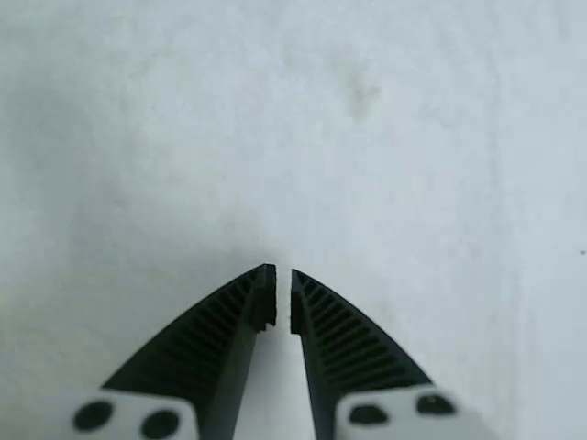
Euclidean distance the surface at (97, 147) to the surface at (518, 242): 0.156 meters
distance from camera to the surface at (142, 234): 0.149 meters
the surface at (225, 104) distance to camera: 0.153 meters
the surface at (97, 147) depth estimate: 0.150 meters
